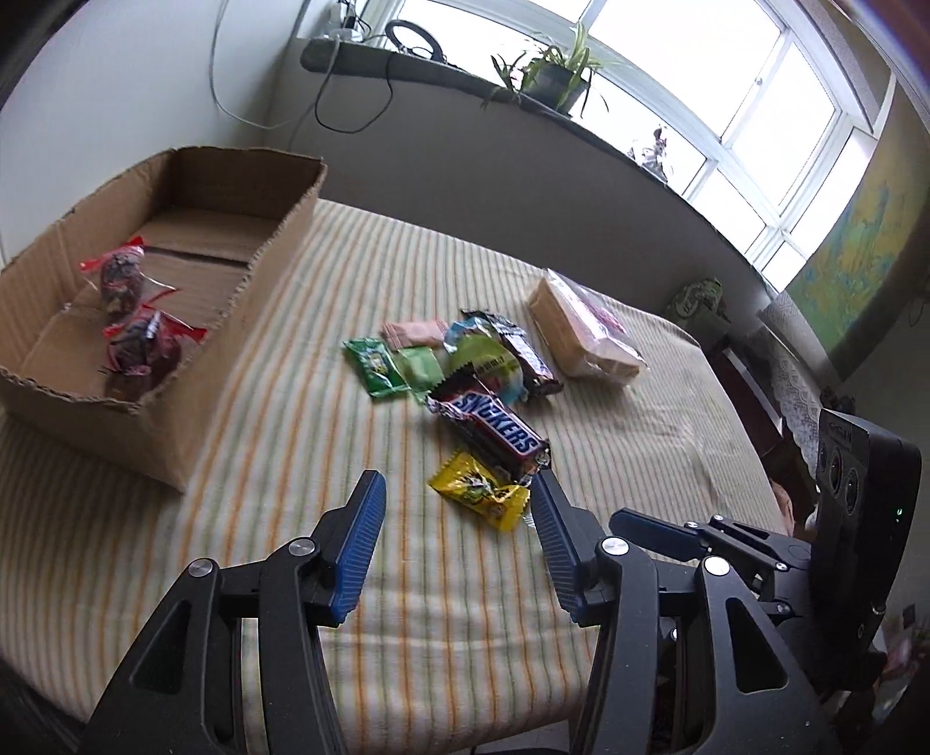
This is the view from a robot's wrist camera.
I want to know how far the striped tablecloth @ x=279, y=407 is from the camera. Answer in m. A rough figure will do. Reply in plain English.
The striped tablecloth @ x=279, y=407 is at a depth of 0.16 m.
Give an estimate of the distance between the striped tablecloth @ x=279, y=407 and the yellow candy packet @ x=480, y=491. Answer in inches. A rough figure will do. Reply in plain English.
Measured point to point, the striped tablecloth @ x=279, y=407 and the yellow candy packet @ x=480, y=491 are 4 in apart.
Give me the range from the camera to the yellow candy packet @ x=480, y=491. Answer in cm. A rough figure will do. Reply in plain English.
The yellow candy packet @ x=480, y=491 has a depth from the camera of 17 cm.
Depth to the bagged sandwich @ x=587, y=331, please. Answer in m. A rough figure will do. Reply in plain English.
From the viewpoint of this photo, the bagged sandwich @ x=587, y=331 is 0.27 m away.
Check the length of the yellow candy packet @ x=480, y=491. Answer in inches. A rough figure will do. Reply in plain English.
In real life, the yellow candy packet @ x=480, y=491 is about 2 in long.
